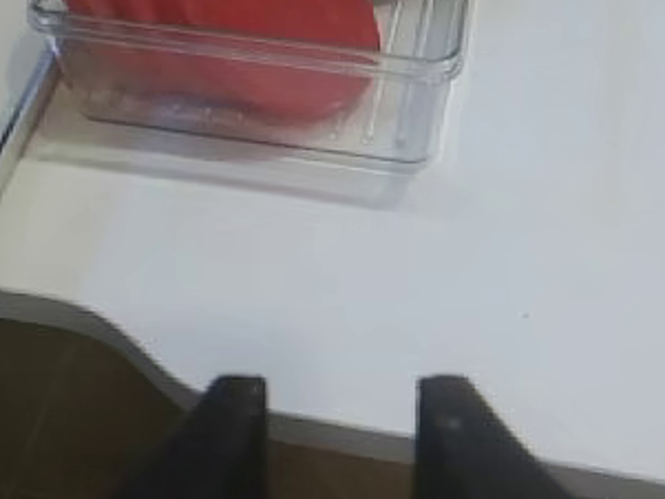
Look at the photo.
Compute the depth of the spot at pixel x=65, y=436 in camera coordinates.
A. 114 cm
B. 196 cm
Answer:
A. 114 cm
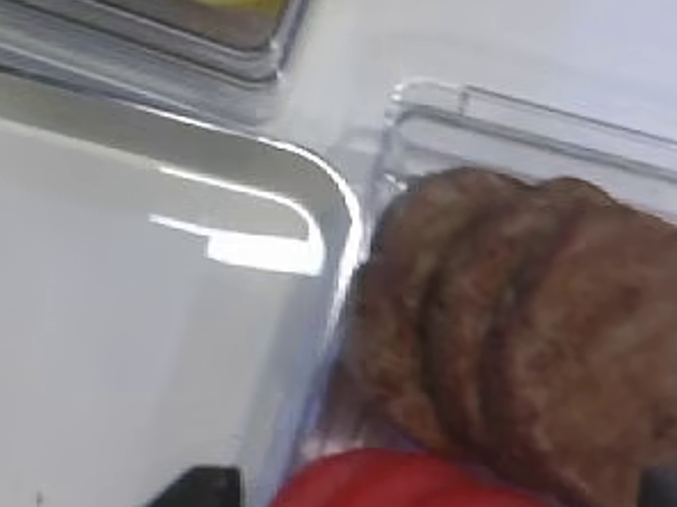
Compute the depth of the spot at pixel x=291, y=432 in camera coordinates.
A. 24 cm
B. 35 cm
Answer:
B. 35 cm
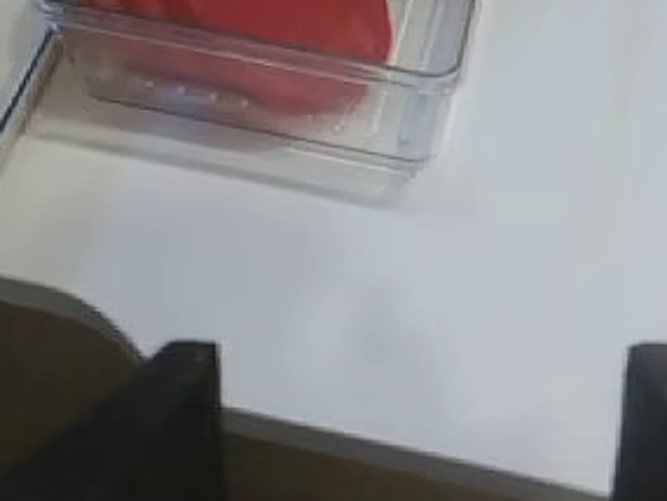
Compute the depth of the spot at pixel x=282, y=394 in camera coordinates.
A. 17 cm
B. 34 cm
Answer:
B. 34 cm
